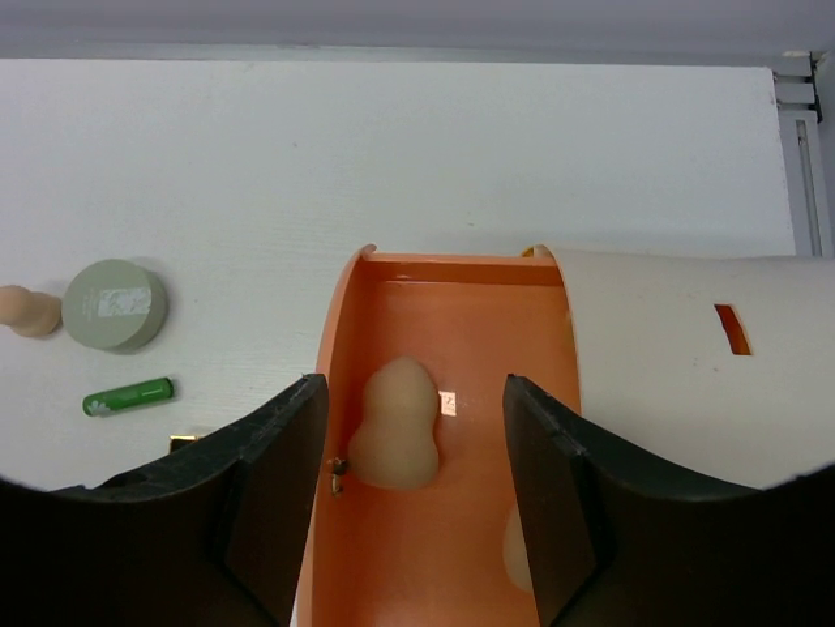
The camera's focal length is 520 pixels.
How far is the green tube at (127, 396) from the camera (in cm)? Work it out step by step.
Physical size ≈ 7.2 cm
Edge pixels: (82, 408), (172, 386)
Size in the image = √((172 - 82)² + (408 - 386)²) = 93 px
Depth = focal length · physical size / size in the image = 520 · 7.2 / 93 = 40.3 cm
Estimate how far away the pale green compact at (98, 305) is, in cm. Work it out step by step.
Physical size ≈ 8.2 cm
Edge pixels: (61, 305), (166, 305)
Size in the image = 166 - 61 = 105 px
Depth = focal length · physical size / size in the image = 520 · 8.2 / 105 = 40.6 cm
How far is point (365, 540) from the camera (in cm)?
22.0
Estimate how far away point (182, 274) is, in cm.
44.7
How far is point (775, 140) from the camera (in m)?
0.450
